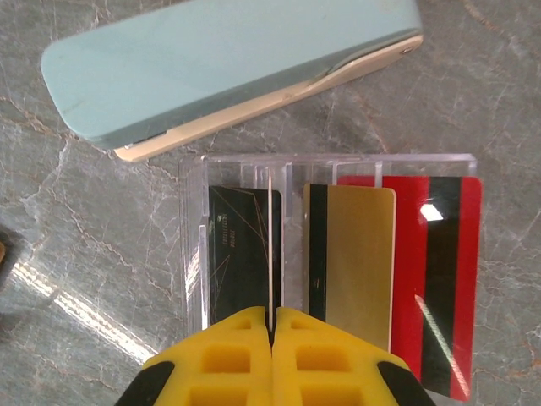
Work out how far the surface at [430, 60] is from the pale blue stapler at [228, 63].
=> Roughly 12.3 cm in a straight line.
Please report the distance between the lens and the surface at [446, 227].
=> Its depth is about 12.3 cm.
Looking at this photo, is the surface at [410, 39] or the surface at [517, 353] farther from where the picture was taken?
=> That's the surface at [517, 353].
